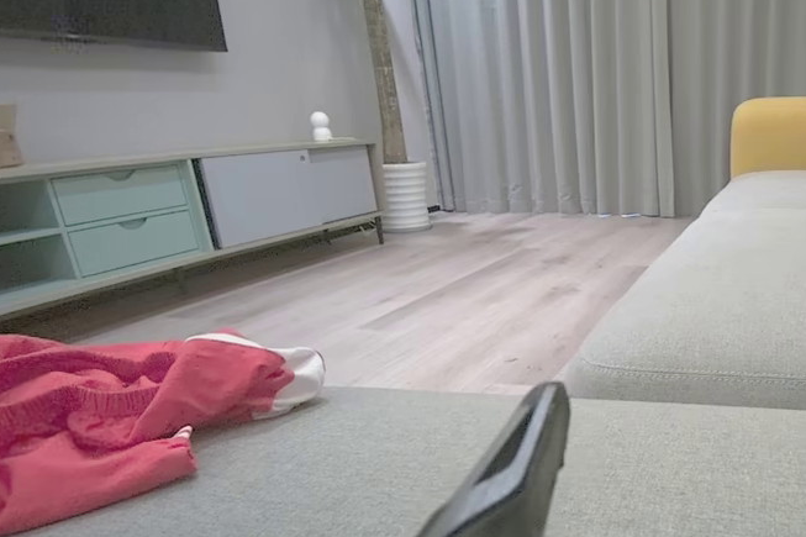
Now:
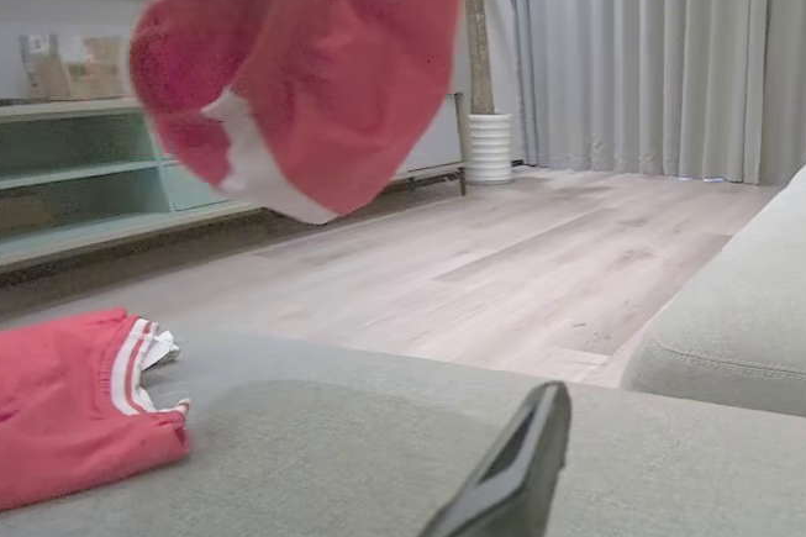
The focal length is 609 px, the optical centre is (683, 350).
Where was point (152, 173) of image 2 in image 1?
[56, 240]
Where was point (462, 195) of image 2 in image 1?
[379, 244]
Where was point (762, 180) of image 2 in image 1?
[677, 214]
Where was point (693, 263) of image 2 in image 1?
[616, 295]
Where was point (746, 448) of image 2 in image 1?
[660, 425]
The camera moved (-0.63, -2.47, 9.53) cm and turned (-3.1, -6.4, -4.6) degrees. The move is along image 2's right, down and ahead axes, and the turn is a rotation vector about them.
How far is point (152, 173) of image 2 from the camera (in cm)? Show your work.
Same point in image 1: (56, 240)
Lens distortion: too large to triangulate
Depth by eye ≈ 174.4 cm
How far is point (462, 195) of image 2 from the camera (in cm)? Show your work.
Same point in image 1: (379, 244)
Lens distortion: small
Corrected for the turn = (379, 244) rotated by (3.1, 6.4, 4.6) degrees = (467, 195)
Parallax in x = 467 - 462 = 5 px, too small to triangulate
Depth by eye ≈ 306.2 cm
